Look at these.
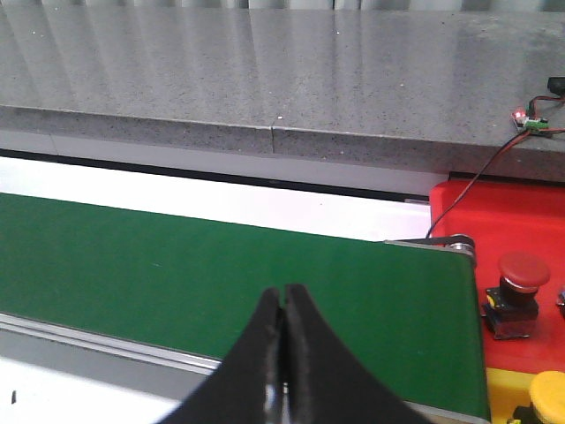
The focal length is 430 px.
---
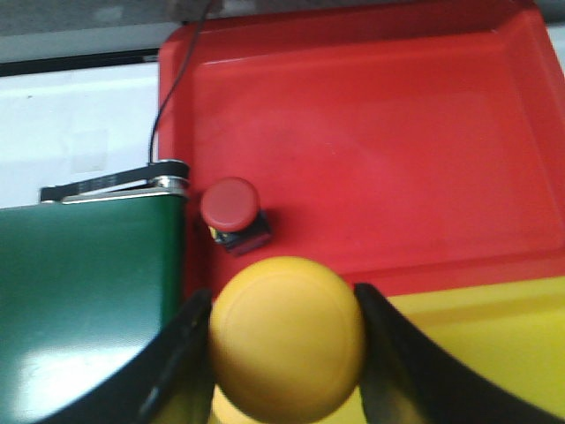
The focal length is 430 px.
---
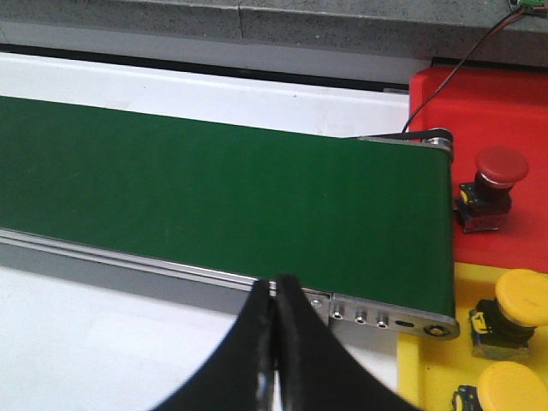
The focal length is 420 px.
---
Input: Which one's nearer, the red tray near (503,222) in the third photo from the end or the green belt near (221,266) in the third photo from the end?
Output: Should be the green belt.
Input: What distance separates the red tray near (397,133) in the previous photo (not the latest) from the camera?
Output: About 37.9 cm from the camera.
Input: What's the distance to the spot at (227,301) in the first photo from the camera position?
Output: Around 35.2 cm.
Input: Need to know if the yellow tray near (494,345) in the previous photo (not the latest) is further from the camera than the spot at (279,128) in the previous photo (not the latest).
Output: No.
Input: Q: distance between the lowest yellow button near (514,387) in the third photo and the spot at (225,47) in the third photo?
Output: Best guess: 45.7 cm.
